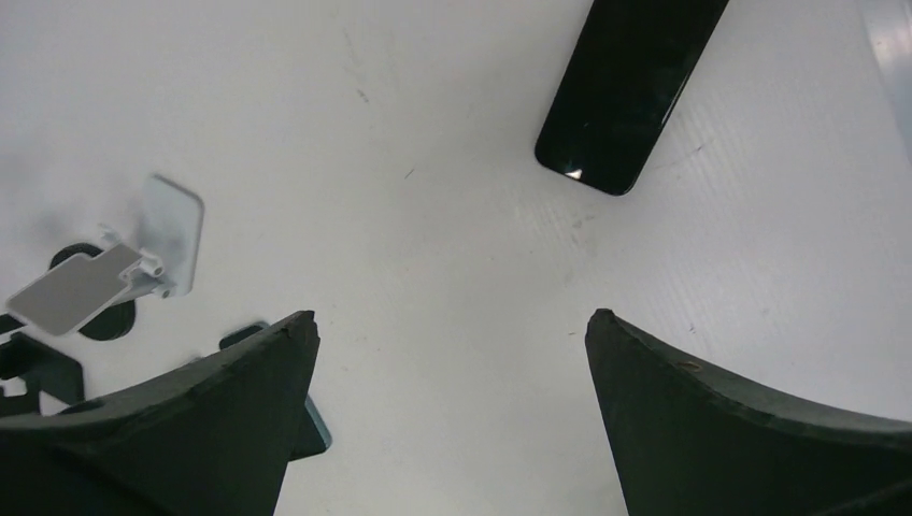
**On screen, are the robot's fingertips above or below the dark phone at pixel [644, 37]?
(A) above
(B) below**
B

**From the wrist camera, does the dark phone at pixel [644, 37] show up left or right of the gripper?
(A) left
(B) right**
B

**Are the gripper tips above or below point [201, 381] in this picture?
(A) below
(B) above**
B

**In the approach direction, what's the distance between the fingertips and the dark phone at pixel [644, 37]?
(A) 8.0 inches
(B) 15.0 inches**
A

